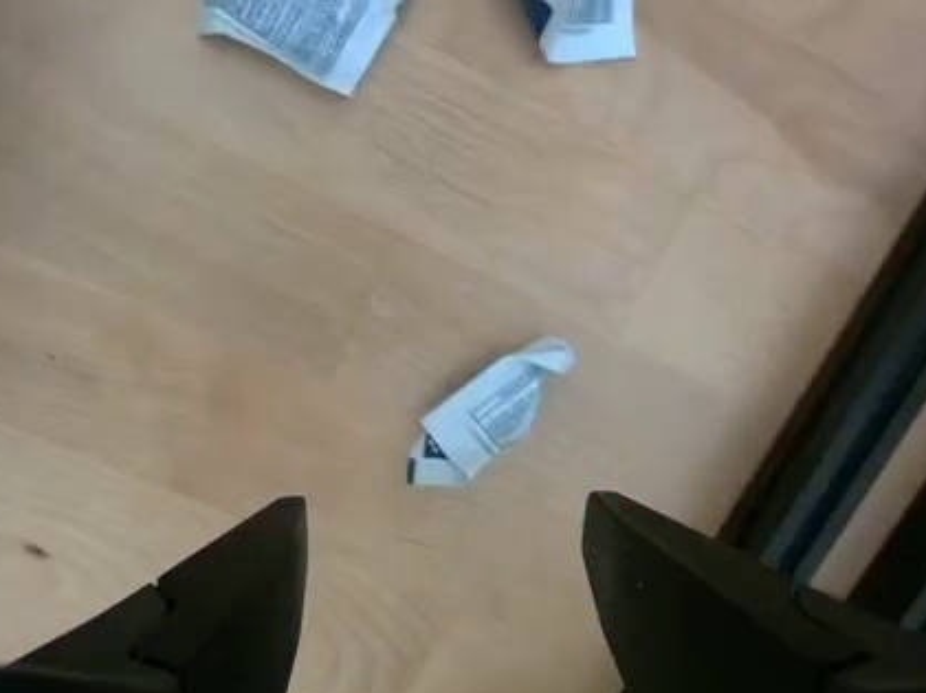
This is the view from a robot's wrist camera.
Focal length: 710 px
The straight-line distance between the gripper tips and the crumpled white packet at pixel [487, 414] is 103 mm.
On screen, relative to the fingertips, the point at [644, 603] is lower.
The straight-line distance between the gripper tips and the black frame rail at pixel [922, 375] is 173 mm.
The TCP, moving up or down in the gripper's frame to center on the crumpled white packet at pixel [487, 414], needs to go 22 mm down.
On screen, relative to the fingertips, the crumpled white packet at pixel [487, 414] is higher.
